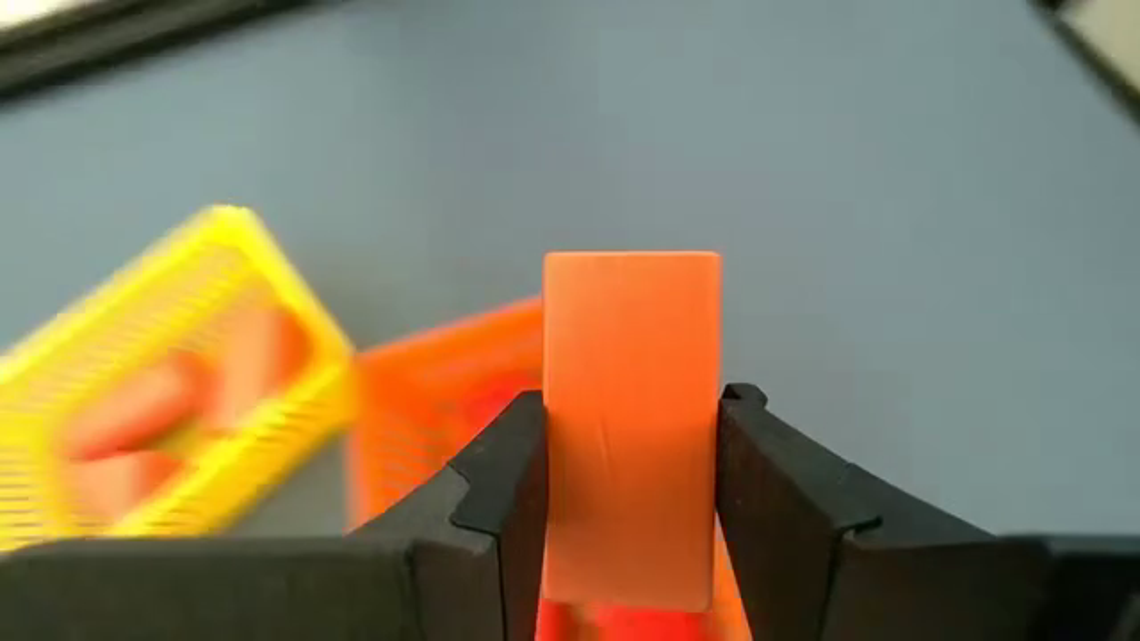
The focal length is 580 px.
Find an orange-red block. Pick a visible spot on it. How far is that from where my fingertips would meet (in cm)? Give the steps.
Where the fingertips would meet: at (627, 426), depth ≈ 11.0 cm
Orange-red block: at (631, 301), depth ≈ 9.5 cm
Ahead = object depth − fingertip depth = 9.5 − 11.0 = -1.5 cm
Right of the fingertips ≈ -0.1 cm
Down from the fingertips ≈ -2.3 cm
Distance = √(ahead² + right² + down²) = √((-1.5)² + (-0.1)² + (-2.3)²) = 2.7 cm
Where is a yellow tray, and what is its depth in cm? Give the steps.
Location: (216, 267)
Edge pixels: (75, 307), (229, 521)
Apparent size = √((229 − 75)² + (521 − 307)²) = 264 px
Real size ≈ 11.8 cm
Distance = focal length × real size / apparent size = 580 × 11.8 / 264 = 25.9 cm
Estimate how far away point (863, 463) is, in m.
0.231
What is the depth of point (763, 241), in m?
0.281
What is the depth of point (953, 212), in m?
0.271
